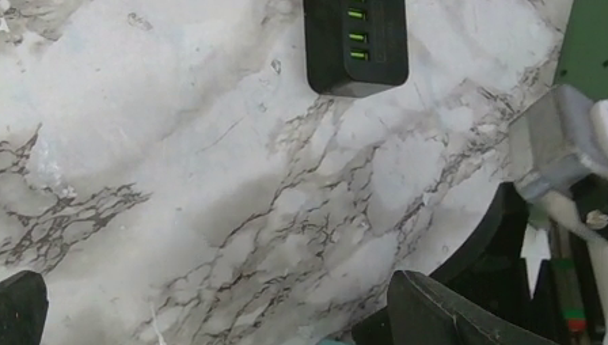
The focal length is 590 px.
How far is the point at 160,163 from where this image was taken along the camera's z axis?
0.915 ft

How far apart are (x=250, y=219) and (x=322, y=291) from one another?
62 mm

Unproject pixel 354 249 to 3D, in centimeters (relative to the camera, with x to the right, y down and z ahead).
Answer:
(2.9, 4.5, 34.7)

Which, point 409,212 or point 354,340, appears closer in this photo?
point 354,340

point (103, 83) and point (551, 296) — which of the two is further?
point (103, 83)

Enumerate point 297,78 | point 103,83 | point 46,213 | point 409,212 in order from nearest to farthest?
point 46,213, point 103,83, point 297,78, point 409,212

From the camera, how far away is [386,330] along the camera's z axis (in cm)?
30.8

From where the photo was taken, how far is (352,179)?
350mm

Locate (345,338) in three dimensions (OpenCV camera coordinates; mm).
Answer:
(23, 96, 337)

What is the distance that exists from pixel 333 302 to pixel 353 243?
0.036 metres

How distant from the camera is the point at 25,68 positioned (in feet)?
0.805

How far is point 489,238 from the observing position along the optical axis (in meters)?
0.261

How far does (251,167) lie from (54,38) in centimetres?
11.4

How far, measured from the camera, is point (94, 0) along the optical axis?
267 mm

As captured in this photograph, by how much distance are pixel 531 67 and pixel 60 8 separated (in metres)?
0.348

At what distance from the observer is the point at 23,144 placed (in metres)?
0.242

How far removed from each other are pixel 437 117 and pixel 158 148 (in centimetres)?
19.9

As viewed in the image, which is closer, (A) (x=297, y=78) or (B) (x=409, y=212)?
(A) (x=297, y=78)

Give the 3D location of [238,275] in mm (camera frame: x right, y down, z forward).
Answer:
(-34, 53, 299)

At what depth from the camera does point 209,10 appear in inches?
11.92

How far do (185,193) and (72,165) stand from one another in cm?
5.6

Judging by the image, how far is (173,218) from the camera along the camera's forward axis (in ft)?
0.919

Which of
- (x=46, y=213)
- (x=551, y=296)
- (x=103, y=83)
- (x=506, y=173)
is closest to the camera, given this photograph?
(x=551, y=296)
